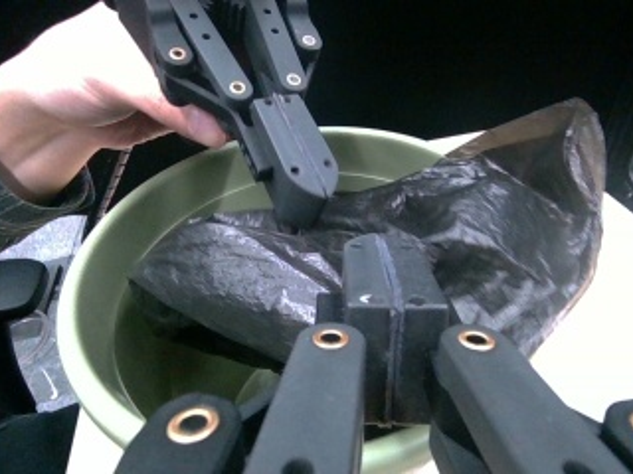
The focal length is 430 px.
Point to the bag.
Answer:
[469,228]

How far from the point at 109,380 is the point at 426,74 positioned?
1259mm

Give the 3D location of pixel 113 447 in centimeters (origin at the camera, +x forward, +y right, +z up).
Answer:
(33.8, -15.7, -16.4)

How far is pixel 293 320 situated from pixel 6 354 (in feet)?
1.946

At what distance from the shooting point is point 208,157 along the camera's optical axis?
26.8 centimetres

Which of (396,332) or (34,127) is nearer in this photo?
(396,332)

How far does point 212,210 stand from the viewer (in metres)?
0.280

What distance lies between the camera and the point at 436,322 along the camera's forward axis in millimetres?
78

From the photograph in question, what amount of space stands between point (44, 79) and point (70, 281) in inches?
3.70

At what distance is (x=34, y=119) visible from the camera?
22.2 centimetres

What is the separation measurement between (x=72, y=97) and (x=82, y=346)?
113mm

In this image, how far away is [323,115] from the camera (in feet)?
4.146

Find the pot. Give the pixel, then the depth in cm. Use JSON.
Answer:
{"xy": [103, 297], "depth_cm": 20.9}

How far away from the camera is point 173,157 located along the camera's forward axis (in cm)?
128.3

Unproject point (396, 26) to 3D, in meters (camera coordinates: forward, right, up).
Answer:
(1.138, 0.215, 0.563)

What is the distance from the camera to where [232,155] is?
0.274m

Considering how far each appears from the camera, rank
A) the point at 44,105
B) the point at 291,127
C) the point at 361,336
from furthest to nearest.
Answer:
the point at 44,105, the point at 291,127, the point at 361,336

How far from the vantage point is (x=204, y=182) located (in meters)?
0.272
